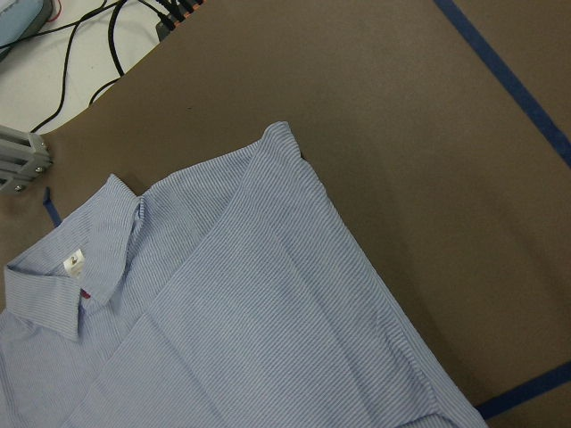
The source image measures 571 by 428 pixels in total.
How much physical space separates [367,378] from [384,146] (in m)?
0.168

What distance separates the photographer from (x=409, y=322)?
28.2 centimetres

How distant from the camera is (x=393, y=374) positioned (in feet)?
0.930

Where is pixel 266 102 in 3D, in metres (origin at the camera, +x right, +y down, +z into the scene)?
(-0.017, -0.094, 0.349)

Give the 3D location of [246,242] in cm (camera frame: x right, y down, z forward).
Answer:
(-3.2, 2.4, 33.2)

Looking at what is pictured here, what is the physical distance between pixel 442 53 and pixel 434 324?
0.637 feet

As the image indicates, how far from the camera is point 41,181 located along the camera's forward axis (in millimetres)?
431

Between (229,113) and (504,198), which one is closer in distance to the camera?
(504,198)

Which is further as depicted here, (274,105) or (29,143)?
(29,143)

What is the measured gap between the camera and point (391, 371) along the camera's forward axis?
284mm

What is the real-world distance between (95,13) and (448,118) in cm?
52.2

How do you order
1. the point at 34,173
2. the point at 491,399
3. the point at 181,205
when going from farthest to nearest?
the point at 34,173 → the point at 181,205 → the point at 491,399

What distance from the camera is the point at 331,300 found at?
0.304 meters

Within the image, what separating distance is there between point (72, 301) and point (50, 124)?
12.42 inches

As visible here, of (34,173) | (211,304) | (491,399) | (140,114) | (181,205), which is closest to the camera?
(491,399)

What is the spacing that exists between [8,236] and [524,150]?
494 mm

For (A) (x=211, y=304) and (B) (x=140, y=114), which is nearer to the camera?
(A) (x=211, y=304)

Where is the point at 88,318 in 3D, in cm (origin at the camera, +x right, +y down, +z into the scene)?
(-18.7, 10.1, 39.0)

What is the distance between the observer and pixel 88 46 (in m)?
0.576

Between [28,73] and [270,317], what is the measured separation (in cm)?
55.9

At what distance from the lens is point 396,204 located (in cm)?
30.1

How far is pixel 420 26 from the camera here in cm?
30.8

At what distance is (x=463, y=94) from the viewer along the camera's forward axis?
292 millimetres
